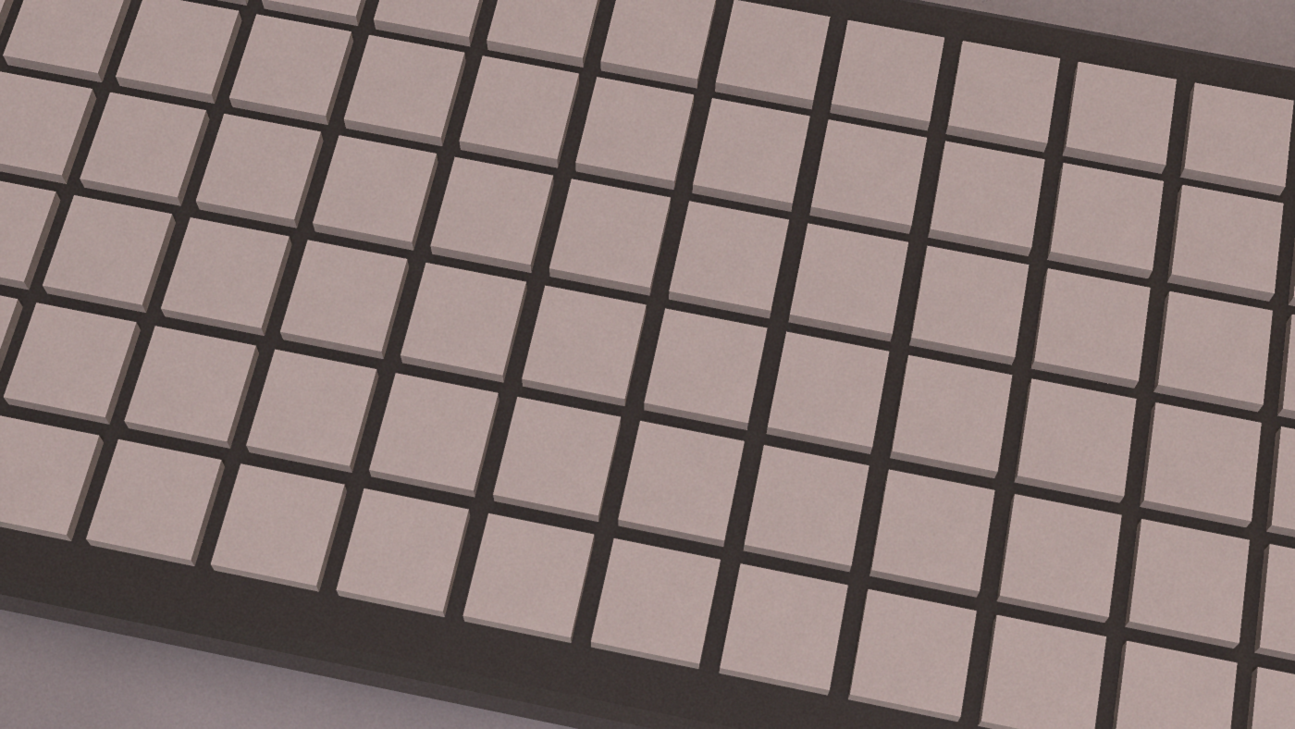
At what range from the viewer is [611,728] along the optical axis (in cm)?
31.2

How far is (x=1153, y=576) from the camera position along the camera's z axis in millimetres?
311

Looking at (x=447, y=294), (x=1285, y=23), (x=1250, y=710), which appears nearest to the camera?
(x=1250, y=710)

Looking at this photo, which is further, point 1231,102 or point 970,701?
point 1231,102

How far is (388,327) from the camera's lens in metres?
0.327

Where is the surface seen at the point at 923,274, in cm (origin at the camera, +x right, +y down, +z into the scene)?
(4.3, -1.4, 33.0)

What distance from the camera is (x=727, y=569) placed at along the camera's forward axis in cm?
31.5

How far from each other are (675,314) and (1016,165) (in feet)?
0.198

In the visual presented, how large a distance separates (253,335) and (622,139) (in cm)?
6.6

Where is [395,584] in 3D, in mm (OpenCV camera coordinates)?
(-37, 32, 310)

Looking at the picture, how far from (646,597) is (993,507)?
54mm

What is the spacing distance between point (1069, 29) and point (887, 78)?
34 mm

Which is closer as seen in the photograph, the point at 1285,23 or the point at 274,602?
the point at 274,602

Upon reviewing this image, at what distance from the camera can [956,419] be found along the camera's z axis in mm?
321

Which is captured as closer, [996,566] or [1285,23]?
[996,566]

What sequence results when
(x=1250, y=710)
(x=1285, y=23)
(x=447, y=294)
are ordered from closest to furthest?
(x=1250, y=710), (x=447, y=294), (x=1285, y=23)

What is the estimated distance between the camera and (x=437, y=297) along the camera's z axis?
328mm

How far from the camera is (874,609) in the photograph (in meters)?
0.309

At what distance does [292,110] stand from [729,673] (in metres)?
0.115

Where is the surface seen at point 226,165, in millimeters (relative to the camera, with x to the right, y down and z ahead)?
(-67, -32, 337)

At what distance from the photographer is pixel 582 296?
1.077 ft

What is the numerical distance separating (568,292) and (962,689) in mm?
85

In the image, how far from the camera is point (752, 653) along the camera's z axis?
0.306 meters
